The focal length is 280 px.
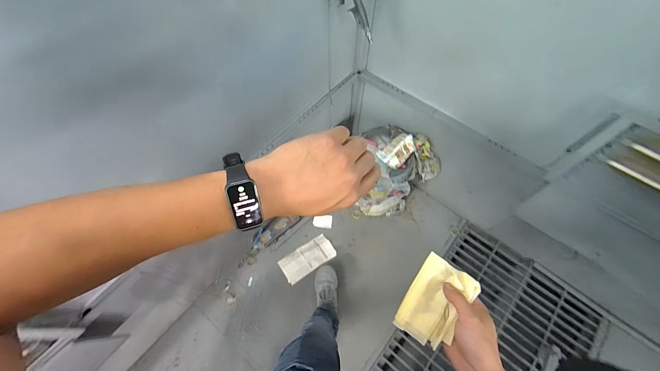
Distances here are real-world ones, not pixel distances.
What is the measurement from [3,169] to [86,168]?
0.11 m

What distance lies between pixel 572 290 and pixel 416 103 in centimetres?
121.0

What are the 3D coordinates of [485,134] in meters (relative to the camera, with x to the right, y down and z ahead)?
(0.564, -0.185, 1.036)

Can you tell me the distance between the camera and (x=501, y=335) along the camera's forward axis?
1.33 metres

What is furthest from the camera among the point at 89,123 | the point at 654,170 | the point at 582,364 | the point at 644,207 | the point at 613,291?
the point at 613,291

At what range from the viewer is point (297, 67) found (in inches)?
36.26

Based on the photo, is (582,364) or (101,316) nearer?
(582,364)

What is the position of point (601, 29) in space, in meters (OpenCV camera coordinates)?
(0.602, -0.346, 0.631)

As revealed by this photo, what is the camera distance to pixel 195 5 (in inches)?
22.84

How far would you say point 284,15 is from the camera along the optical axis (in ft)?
2.51

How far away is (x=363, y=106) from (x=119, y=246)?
1.32m

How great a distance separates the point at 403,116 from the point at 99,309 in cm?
128.3

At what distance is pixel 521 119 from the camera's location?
3.004 ft

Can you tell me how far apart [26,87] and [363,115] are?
1222 millimetres

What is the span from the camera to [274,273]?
1376mm

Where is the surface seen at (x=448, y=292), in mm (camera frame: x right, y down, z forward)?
(178, 160, 426)

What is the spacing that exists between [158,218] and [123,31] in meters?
0.50

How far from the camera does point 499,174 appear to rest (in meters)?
1.13

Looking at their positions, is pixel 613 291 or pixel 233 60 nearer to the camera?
pixel 233 60

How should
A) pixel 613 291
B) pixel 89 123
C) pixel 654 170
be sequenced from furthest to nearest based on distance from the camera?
pixel 613 291
pixel 654 170
pixel 89 123

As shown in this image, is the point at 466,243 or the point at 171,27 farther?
the point at 466,243

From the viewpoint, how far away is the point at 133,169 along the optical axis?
0.64 m

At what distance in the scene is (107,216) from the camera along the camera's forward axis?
207 millimetres
